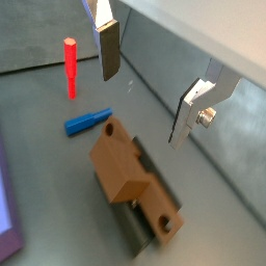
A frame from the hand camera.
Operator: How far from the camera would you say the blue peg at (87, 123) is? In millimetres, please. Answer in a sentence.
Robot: I'd estimate 326 millimetres.
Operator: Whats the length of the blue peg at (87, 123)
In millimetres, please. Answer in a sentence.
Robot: It measures roughly 100 millimetres.
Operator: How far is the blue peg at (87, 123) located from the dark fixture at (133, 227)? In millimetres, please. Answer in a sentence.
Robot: That's roughly 184 millimetres.
